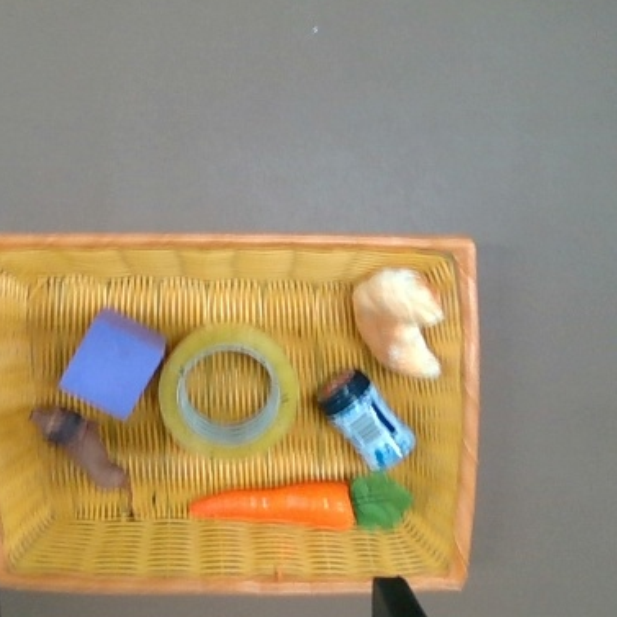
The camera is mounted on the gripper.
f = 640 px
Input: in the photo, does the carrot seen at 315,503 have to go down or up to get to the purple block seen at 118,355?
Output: up
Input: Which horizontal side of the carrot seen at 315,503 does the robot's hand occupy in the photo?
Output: left
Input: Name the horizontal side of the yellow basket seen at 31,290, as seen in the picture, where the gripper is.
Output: right
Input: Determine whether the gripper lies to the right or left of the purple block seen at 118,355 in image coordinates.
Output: right
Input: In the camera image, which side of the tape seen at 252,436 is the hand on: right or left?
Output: left
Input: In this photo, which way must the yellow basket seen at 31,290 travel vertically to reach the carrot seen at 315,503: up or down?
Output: down
